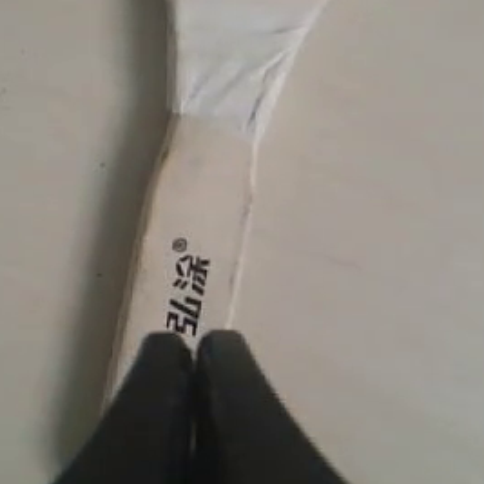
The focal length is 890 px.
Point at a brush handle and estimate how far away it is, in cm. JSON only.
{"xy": [194, 231], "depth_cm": 20.5}
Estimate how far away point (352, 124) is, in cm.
21.8
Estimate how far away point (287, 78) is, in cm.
21.7
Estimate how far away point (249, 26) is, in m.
0.202
